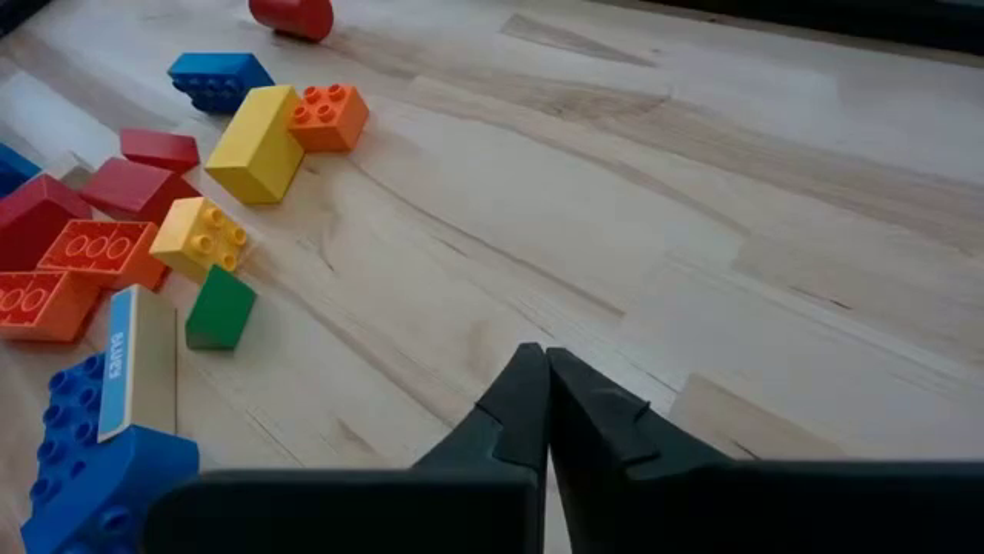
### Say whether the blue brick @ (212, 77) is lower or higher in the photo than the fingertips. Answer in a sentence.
In the photo, the blue brick @ (212, 77) appears higher than the fingertips.

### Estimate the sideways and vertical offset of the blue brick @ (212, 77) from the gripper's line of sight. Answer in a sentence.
Correction is 7.4 in left and 2.6 in up.

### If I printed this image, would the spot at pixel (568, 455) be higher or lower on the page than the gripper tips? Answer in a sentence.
In the image, the spot at pixel (568, 455) appears lower than the gripper tips.

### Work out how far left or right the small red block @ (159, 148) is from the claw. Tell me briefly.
For the small red block @ (159, 148): 8.9 in left.

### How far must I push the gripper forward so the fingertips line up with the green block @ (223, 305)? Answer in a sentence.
It's 4.5 in.

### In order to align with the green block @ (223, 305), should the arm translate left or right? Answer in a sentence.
I'm going with left.

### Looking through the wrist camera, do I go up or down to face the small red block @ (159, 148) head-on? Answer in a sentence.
Move up in the image.

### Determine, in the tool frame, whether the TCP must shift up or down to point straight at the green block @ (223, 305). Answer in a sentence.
In the gripper's own frame, the vertical direction toward the green block @ (223, 305) is down.

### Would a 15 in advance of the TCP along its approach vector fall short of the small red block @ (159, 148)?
No

